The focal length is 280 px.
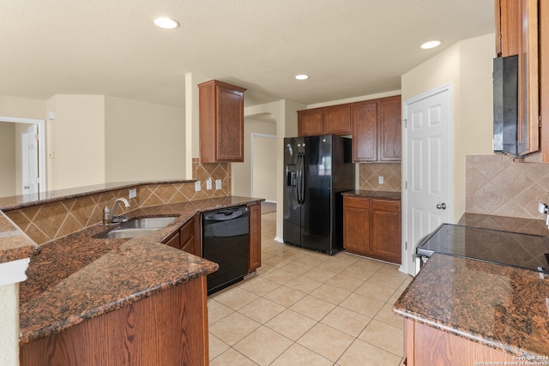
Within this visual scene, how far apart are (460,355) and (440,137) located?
236cm

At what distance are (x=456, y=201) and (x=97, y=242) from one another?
2733 mm

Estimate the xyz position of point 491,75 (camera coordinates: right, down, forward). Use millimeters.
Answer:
(1719, -858, 2205)

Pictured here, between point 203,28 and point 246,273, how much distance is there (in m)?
2.38

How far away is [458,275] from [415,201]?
2190mm

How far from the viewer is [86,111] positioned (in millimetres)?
4043

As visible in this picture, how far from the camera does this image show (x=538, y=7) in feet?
2.05

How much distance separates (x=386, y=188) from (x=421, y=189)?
114 cm

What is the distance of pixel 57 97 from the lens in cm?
397

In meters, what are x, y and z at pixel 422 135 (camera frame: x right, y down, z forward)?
(1.54, -0.50, 2.90)

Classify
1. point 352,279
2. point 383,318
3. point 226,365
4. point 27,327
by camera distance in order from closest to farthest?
1. point 27,327
2. point 226,365
3. point 383,318
4. point 352,279

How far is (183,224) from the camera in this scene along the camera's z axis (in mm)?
2105

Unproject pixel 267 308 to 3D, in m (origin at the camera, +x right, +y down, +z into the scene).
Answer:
(-0.07, 1.12, 2.49)

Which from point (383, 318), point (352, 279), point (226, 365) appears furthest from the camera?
point (352, 279)

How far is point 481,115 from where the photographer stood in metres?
2.26

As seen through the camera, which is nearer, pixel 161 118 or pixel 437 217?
pixel 437 217

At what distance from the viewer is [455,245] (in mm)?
1416

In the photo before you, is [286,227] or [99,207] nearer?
[99,207]

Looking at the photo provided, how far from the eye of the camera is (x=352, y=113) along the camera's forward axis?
405 cm

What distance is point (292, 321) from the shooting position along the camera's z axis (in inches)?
89.8

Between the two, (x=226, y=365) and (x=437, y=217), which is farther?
(x=437, y=217)

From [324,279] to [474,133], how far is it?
202 cm

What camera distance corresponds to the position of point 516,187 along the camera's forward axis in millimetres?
2104
